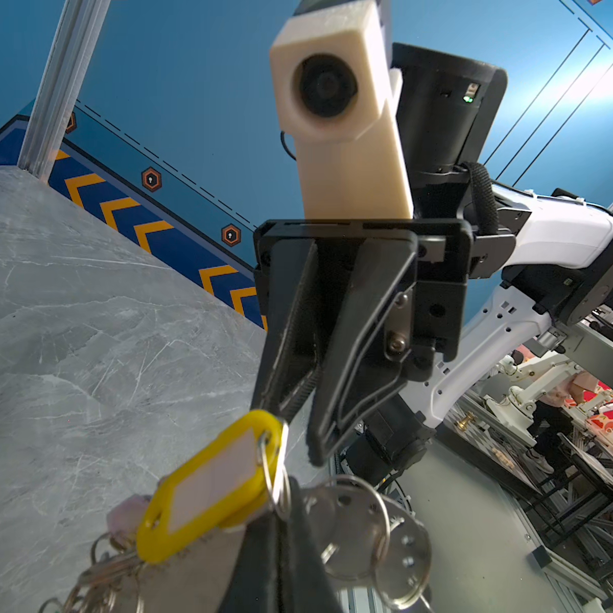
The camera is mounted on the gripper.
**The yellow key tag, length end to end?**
47 mm

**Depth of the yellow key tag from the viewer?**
83 mm

